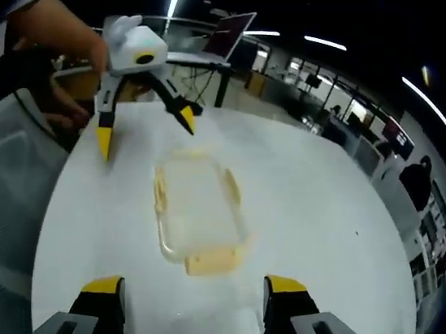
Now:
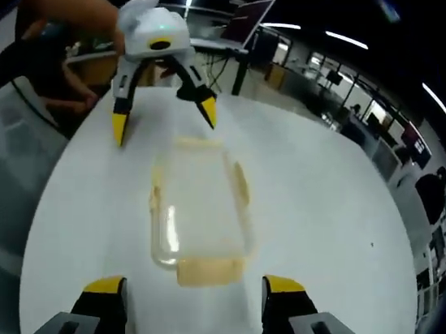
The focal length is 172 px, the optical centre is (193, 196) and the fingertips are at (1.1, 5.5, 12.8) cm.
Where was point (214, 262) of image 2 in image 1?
[216, 254]
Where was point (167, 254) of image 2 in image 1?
[176, 248]
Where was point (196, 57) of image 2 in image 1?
[176, 71]
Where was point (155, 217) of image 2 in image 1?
[162, 218]
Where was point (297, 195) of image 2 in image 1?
[283, 195]
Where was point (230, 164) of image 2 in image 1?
[221, 171]
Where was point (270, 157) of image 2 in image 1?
[256, 163]
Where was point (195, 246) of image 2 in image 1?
[198, 241]
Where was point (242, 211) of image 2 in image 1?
[235, 211]
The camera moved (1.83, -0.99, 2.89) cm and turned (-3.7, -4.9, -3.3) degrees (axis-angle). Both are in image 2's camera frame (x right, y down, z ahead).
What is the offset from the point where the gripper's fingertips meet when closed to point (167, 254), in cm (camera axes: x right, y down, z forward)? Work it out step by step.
In image 1: (176, 248)
Lens distortion: small
With the camera's turn undone = (176, 248) rotated by (3.7, 4.9, 3.3) degrees = (188, 235)
Shift in x = 188 − 167 = 21 px
Pixels from centre = 188 − 193 = -5 px
Depth = (focal length × move right − pixels from centre × move ahead) ÷ shift = (172 × 1.83 − (-5) × 2.89) ÷ 21 = (314.76 − (-14.45)) ÷ 21 = 329.21 ÷ 21 = 15.7 cm
Right of the camera ≈ -2.5 cm
Down from the camera ≈ 5.5 cm
From the fingertips = (right, down, depth) − fingertips = (-2.5, 5.5, 15.7) − (1.1, 5.5, 12.8) = (-3.6, 0.0, 2.9) cm
Would the fingertips close on that exact spot? no
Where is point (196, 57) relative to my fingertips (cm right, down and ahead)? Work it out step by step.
In image 1: (176, 71)
Lens distortion: too large to triangulate
Depth by eye ≈ 17.4 cm
Right of the camera ≈ 0.4 cm
Down from the camera ≈ -18.8 cm
From the fingertips = (right, down, depth) − fingertips = (0.4, -18.8, 17.4) − (1.1, 5.5, 12.8) = (-0.7, -24.3, 4.6) cm
Would the fingertips close on that exact spot? no
